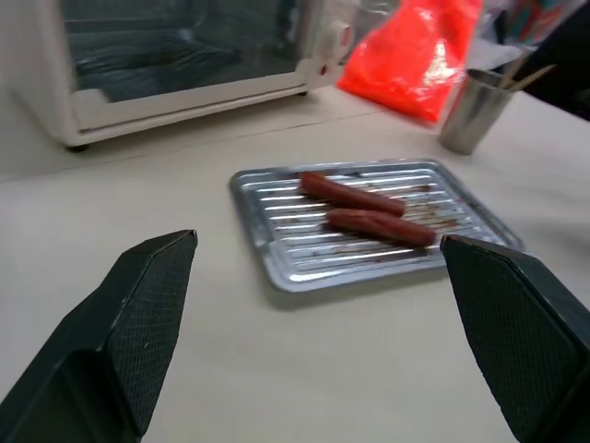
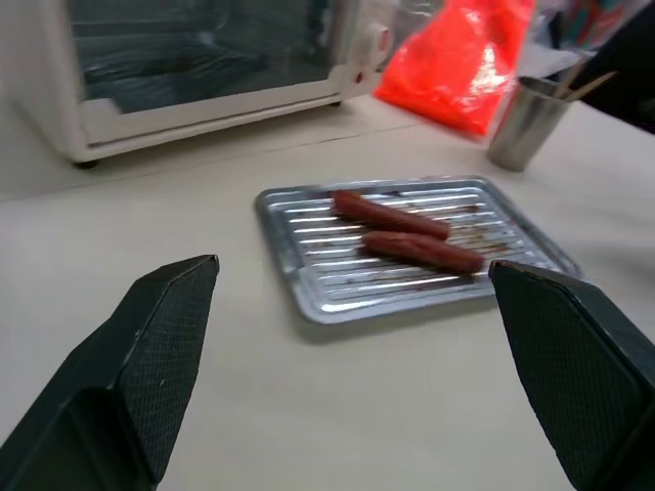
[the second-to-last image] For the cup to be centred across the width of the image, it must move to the left.
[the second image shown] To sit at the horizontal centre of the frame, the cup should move left.
